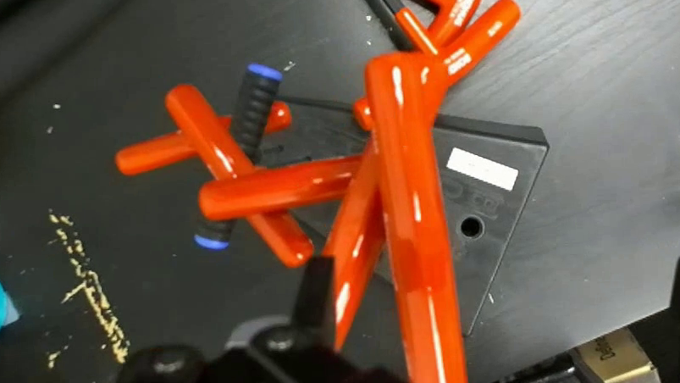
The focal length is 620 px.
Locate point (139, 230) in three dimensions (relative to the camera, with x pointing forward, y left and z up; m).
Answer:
(0.445, 0.139, -0.028)

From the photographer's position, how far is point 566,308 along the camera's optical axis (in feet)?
1.42

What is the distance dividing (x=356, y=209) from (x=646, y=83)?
1.046 ft

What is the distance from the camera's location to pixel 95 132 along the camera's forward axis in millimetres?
442

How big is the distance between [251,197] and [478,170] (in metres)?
0.19

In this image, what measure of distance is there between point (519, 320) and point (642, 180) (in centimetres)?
13.2

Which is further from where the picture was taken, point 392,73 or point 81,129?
point 81,129

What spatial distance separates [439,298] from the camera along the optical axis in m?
0.17

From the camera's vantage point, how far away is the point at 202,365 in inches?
4.36

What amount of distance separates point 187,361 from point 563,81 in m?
0.38

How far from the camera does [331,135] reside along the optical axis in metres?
0.42

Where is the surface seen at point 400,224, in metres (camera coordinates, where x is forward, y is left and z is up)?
(0.174, -0.017, -0.009)

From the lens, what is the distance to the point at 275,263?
17.34 inches

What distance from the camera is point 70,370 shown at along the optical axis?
45.2 centimetres

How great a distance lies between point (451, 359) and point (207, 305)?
0.30 metres

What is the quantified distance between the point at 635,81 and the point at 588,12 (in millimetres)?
58

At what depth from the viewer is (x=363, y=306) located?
17.30 inches

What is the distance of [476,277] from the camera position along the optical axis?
1.272 feet

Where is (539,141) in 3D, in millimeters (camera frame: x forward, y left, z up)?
(379, -124, 31)

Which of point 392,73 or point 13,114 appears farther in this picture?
point 13,114

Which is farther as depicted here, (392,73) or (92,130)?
(92,130)
